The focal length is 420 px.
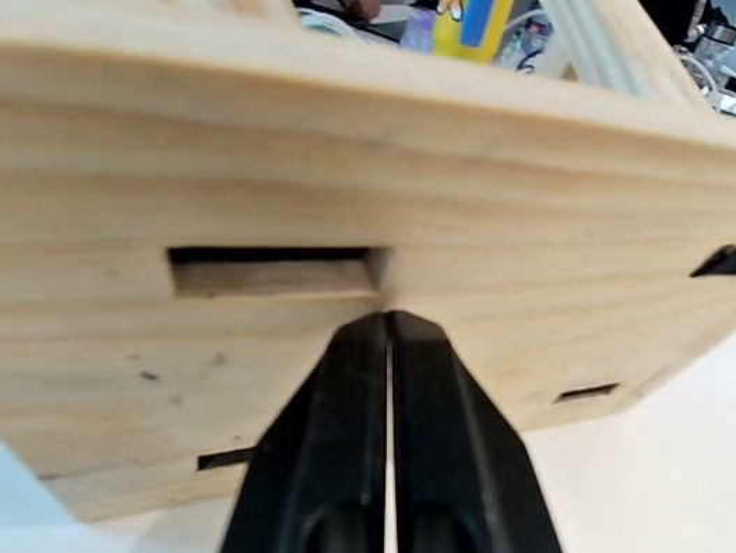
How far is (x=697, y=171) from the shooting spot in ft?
0.28

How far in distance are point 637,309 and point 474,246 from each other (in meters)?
0.07

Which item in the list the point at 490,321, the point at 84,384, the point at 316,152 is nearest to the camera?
the point at 316,152

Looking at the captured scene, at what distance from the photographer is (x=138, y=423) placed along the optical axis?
0.334 feet

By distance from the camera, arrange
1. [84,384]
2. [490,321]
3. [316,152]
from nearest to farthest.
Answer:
[316,152], [84,384], [490,321]

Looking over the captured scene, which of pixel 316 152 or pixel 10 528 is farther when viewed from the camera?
pixel 10 528

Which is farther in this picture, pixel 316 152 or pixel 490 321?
pixel 490 321

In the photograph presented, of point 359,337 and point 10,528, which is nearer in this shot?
point 359,337

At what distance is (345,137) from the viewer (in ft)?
0.21

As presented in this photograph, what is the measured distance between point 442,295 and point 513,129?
1.55 inches

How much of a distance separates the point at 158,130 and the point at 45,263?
0.03 m

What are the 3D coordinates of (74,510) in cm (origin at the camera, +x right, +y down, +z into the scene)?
(-9.1, 7.3, 12.7)

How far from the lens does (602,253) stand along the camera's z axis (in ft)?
0.33

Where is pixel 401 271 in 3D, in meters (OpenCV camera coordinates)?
(0.007, -0.001, 0.087)

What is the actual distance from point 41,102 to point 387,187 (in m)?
0.05

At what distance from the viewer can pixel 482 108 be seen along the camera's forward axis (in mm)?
64

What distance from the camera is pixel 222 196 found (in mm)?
65

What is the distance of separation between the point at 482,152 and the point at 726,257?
0.320 ft

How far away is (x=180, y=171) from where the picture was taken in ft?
0.20

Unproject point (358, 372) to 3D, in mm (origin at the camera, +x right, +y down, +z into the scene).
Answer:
(-2, 16, 71)

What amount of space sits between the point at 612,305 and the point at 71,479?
0.16 meters

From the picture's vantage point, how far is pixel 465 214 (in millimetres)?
79

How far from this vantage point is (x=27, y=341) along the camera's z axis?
0.07 m
